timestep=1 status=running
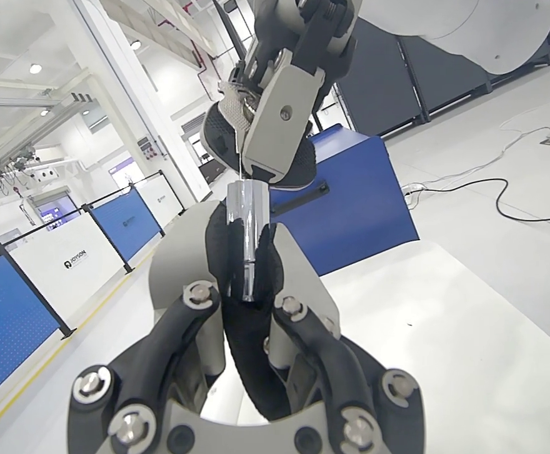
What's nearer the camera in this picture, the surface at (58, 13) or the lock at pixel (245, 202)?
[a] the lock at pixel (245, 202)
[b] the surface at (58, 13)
[a] the lock at pixel (245, 202)
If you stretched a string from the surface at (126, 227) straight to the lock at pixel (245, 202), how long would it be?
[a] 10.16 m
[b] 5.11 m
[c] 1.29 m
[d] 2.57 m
[b] 5.11 m
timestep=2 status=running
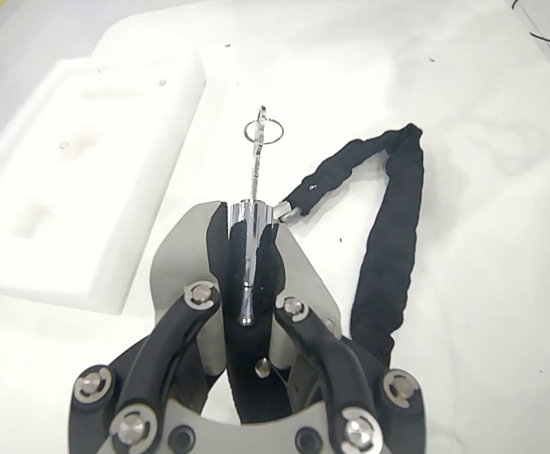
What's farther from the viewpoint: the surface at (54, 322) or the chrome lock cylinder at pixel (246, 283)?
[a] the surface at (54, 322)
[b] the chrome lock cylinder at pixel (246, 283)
[a] the surface at (54, 322)
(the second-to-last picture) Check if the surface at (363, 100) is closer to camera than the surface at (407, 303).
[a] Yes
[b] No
[b] No
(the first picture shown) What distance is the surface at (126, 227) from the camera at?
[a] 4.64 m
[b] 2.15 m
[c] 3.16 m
[a] 4.64 m
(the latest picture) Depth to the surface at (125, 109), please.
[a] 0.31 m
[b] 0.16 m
[a] 0.31 m
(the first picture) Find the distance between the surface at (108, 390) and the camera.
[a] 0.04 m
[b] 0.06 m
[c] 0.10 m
[b] 0.06 m
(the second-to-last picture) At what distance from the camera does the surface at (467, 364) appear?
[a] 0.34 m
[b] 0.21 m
[a] 0.34 m
